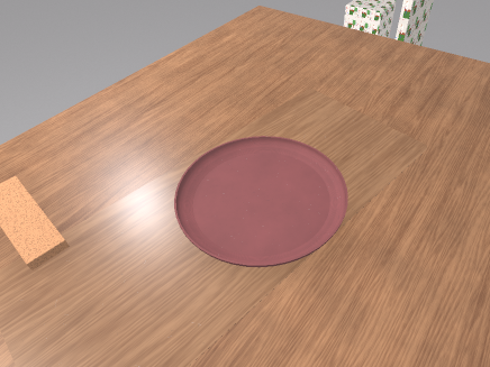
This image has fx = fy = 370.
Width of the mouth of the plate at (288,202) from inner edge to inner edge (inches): 9
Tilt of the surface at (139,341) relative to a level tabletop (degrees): 0
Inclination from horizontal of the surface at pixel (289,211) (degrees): 0
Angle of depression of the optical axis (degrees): 46
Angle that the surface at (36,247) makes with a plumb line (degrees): 78
